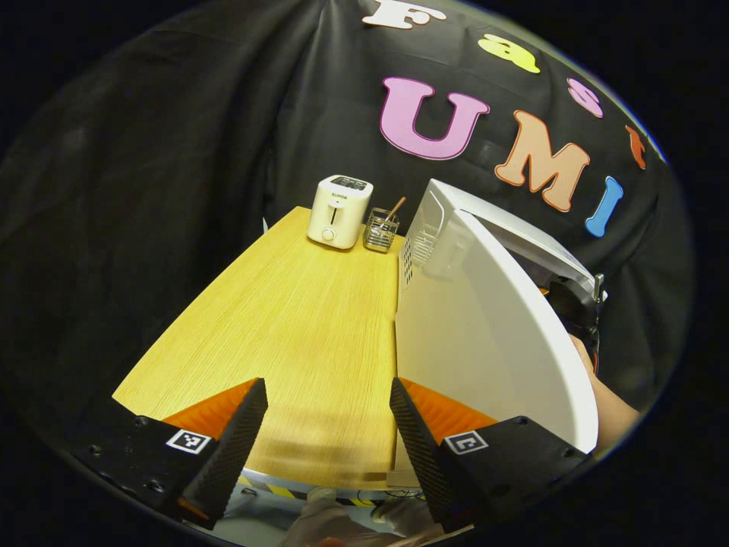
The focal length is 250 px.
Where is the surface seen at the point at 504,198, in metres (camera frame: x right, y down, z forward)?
(0.465, -0.272, 0.662)

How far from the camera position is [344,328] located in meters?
0.381

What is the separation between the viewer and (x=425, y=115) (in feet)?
1.863

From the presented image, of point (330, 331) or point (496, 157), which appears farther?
point (496, 157)

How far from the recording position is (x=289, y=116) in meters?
0.587

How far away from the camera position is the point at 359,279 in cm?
51.6

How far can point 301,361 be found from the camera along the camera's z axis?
301 millimetres

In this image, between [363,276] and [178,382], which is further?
[363,276]

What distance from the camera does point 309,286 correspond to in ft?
1.450

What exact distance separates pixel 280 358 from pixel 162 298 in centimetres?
41.8

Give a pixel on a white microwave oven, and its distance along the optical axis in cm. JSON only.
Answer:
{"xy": [483, 334], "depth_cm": 18.2}

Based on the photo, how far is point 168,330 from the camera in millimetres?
246

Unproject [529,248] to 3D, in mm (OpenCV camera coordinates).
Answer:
(266, -46, 320)

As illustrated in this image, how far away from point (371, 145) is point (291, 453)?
83.7cm

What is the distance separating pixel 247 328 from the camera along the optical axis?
0.311 meters

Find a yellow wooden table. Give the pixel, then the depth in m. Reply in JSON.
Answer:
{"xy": [301, 327], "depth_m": 0.353}

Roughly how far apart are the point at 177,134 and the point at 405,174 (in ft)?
2.109

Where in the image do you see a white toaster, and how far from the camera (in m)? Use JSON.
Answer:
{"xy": [340, 211], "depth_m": 0.527}

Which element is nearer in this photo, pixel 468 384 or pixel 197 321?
pixel 468 384

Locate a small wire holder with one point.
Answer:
(381, 230)

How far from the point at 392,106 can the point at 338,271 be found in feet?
1.941
